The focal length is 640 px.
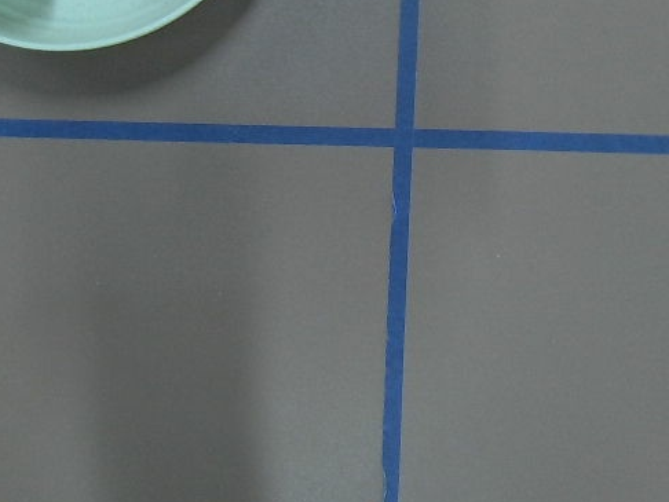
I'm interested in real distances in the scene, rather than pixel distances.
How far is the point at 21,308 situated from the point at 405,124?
23.9 cm

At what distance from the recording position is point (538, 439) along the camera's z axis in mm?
359

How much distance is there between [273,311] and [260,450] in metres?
0.08

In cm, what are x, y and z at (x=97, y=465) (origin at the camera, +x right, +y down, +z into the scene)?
(-13.6, 12.3, 35.1)

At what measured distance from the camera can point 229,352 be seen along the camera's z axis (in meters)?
0.35

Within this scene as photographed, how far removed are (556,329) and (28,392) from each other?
30.0 centimetres

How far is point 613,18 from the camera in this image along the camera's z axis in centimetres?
35.8

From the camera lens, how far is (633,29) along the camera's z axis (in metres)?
0.36

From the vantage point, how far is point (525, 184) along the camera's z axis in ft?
1.17

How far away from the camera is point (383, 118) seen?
355 millimetres

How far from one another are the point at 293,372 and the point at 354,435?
0.162ft

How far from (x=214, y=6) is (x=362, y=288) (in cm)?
17.6

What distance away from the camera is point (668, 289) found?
360 mm

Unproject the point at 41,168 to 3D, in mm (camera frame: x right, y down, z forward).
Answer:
(-164, -46, 349)

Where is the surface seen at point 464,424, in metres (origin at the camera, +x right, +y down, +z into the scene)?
(0.073, 0.097, 0.357)

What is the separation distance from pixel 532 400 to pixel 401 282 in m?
0.10

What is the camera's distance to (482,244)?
357 millimetres

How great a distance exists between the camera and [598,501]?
14.16 inches
